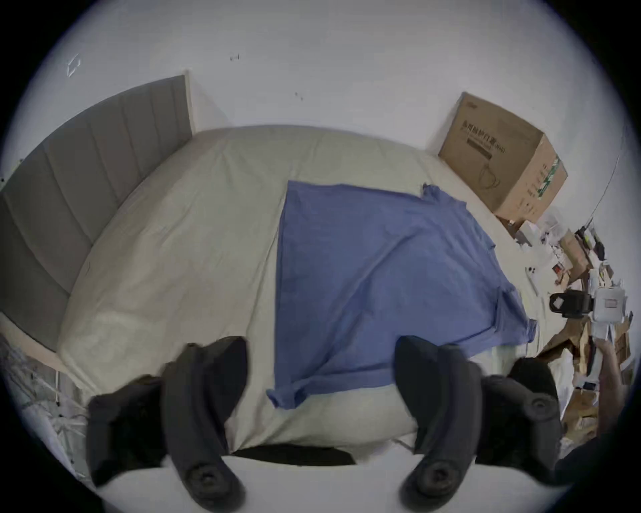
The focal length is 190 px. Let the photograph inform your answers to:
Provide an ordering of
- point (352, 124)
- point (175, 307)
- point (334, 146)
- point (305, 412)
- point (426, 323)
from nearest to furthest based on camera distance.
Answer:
point (305, 412), point (175, 307), point (426, 323), point (334, 146), point (352, 124)

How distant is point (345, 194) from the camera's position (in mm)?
480

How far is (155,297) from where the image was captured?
24.5cm

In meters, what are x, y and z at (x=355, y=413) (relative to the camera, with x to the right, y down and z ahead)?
(0.047, 0.212, 0.198)

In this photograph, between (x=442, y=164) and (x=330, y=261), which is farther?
(x=442, y=164)

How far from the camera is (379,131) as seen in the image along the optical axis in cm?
89.5

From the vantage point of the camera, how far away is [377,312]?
294 mm

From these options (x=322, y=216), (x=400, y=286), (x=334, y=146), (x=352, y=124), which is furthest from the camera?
(x=352, y=124)

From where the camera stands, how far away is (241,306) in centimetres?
26.8

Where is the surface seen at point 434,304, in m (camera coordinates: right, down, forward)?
(0.217, 0.089, 0.315)

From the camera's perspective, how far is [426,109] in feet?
2.487

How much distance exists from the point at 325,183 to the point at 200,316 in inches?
17.32

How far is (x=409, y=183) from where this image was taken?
59.2 centimetres

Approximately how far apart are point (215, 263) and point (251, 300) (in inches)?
4.01

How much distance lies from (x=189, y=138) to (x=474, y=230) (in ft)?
4.393

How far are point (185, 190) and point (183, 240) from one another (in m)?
0.215

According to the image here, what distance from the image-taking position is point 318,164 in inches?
22.63

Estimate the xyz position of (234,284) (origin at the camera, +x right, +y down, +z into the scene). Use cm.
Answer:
(-14.2, 4.4, 28.9)

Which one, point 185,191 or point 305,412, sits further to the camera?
point 185,191

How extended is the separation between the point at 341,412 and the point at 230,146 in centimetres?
89.0

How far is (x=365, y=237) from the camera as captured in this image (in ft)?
1.290

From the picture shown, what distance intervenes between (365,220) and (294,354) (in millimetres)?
319
